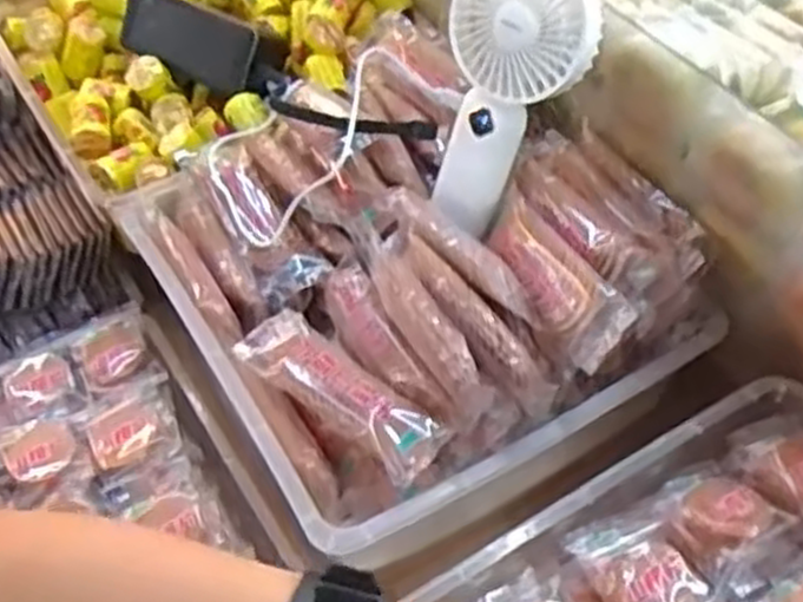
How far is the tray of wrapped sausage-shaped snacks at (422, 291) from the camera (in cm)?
57.5
